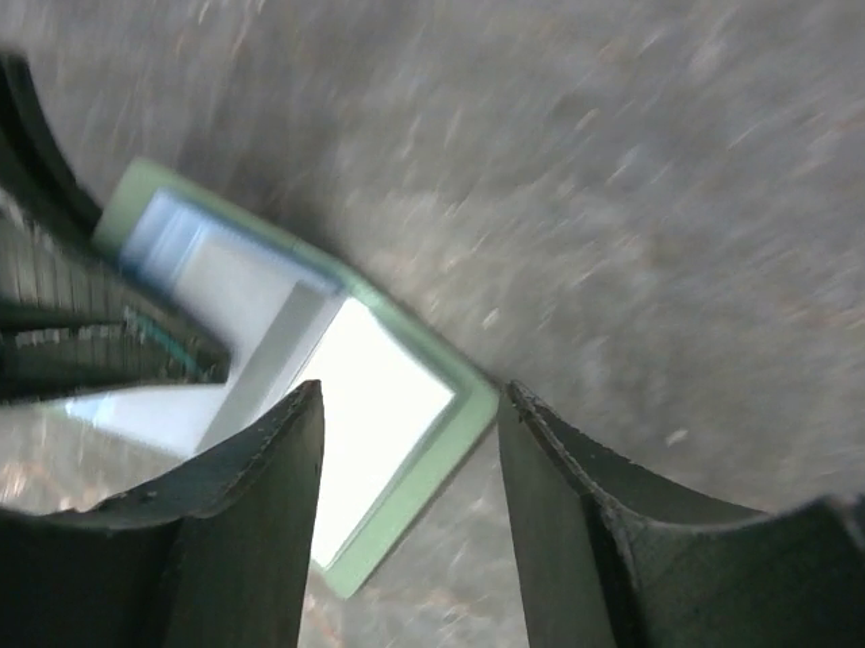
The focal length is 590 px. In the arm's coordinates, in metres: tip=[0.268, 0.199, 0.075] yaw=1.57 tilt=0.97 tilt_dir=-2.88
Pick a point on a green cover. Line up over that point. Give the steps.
Green cover: pixel (446, 444)
Spot straight below the gripper: (476, 377)
Error right in the picture ≈ -0.011 m
Error up in the picture ≈ -0.024 m
Picture right, in the arm's axes = (cos(yaw), sin(yaw)) = (cos(1.57), sin(1.57)) = (0.001, 1.000)
Picture up, in the arm's axes = (-sin(yaw), cos(yaw)) = (-1.000, 0.001)
Move = error right · picture right + error up · picture up = -0.011 · (0.001, 1.000) + (-0.024) · (-1.000, 0.001) = (0.024, -0.011) m
Target = tip + move = (0.268, 0.199) + (0.024, -0.011) = (0.292, 0.188) m
Distance to move = √(0.024² + (-0.011)²) = 0.026 m
Already lined up (within 0.02 m)? 0.026 ≥ 0.02, so no
